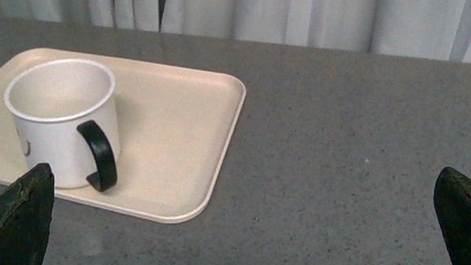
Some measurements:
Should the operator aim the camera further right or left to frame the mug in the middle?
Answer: Left
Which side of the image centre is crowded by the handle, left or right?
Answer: Left
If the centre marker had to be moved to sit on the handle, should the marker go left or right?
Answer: Left
